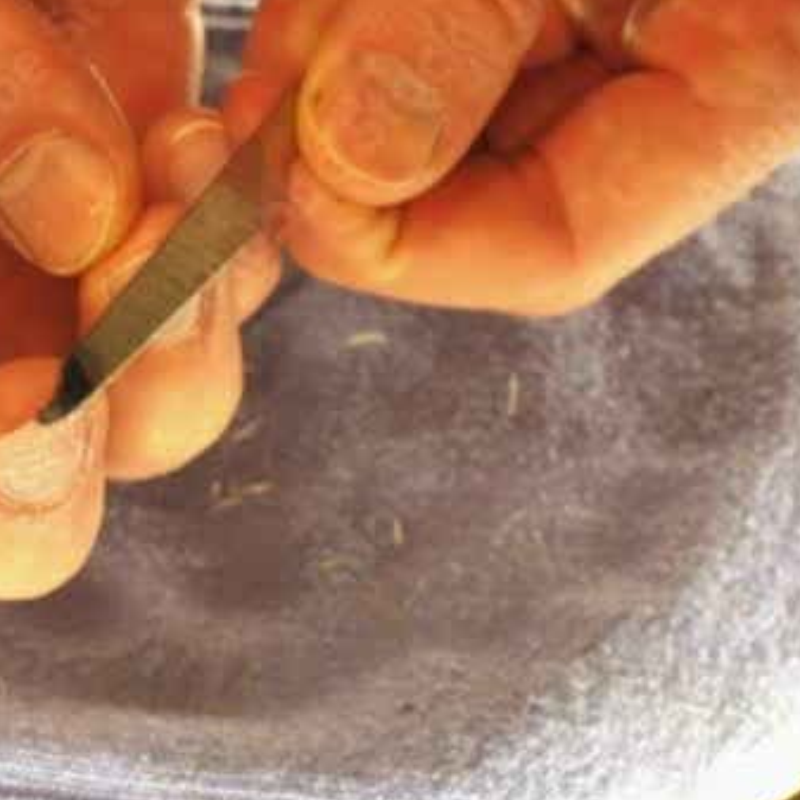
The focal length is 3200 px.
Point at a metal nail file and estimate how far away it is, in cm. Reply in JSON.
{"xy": [183, 262], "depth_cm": 38.8}
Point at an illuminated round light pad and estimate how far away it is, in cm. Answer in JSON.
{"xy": [229, 623], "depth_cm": 47.8}
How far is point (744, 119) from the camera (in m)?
0.481
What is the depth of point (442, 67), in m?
0.420
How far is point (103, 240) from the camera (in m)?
0.425
